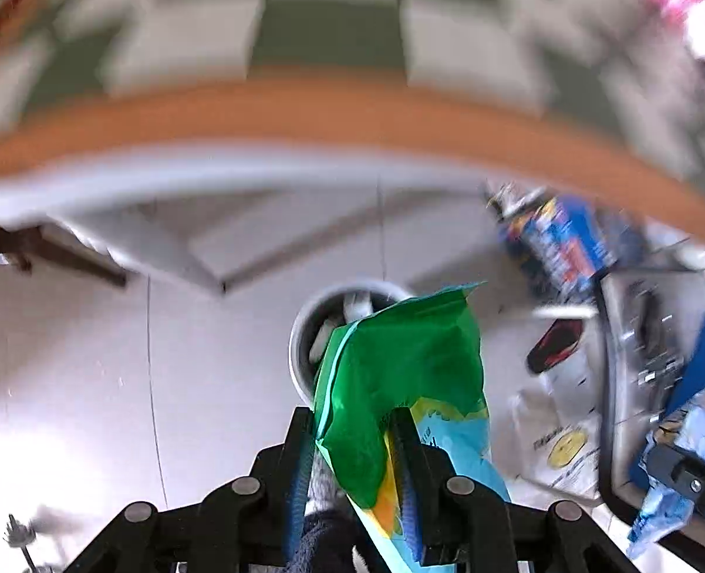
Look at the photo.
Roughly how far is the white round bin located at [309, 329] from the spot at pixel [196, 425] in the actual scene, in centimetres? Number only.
43.1
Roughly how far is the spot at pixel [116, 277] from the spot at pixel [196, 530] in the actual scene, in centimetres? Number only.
89.9
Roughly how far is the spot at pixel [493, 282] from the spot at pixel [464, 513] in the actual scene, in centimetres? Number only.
92.7
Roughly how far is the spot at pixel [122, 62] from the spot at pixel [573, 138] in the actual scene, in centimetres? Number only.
24.1
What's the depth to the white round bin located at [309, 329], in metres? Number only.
0.609
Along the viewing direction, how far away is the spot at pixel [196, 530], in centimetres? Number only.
5.7
